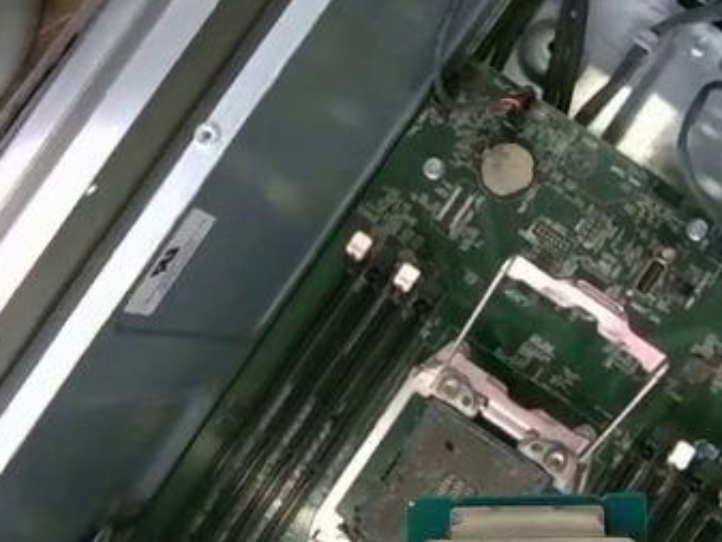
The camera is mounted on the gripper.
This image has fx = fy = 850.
- the spot at (76, 337) z distance from camera (inches): 7.0
- the cpu cover at (575, 305) z distance from camera (inches): 12.0
- the spot at (155, 399) z distance from camera (inches): 10.6
- the spot at (326, 157) z distance from camera (inches): 10.6
- the spot at (228, 457) z distance from camera (inches): 12.6
- the spot at (268, 5) z distance from camera (inches): 7.0
- the spot at (50, 256) depth from viewpoint (inches): 7.0
